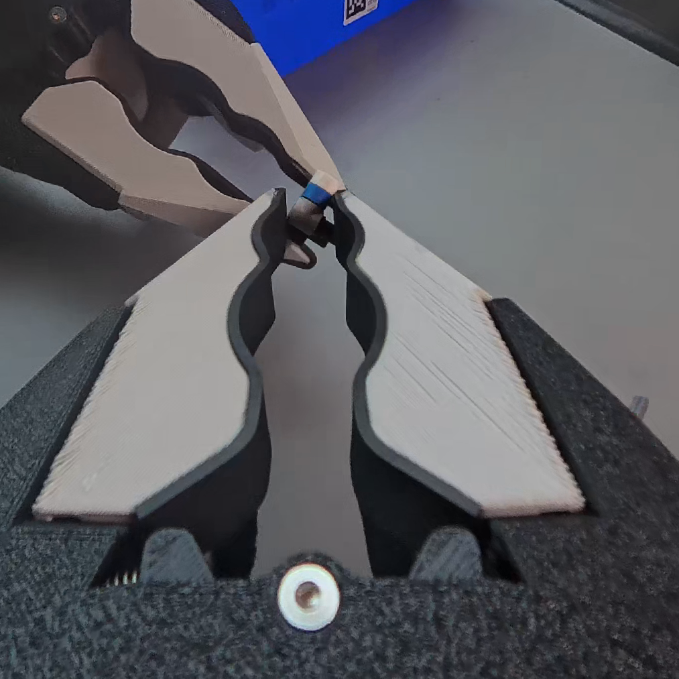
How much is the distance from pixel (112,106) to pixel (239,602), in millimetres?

157 mm

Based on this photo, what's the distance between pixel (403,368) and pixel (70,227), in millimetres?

247 mm

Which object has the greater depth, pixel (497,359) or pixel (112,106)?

Pixel (112,106)

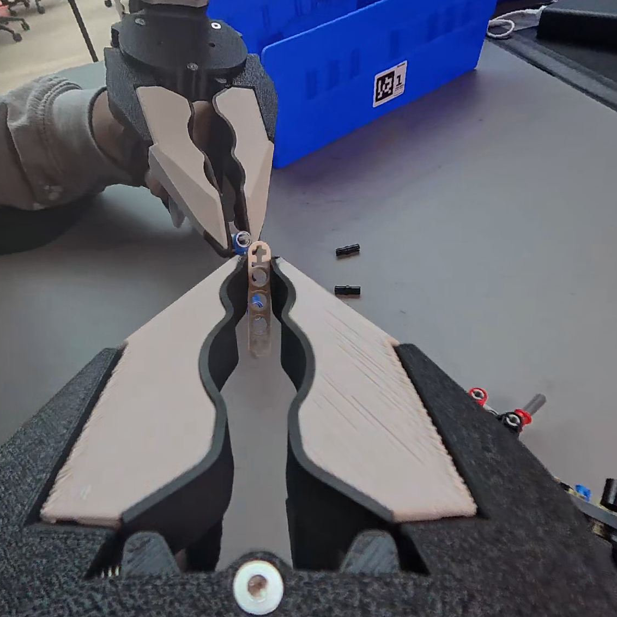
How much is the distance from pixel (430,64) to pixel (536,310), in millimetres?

294 mm

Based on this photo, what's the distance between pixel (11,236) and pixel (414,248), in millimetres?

319 mm

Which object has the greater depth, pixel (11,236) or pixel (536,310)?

Pixel (11,236)

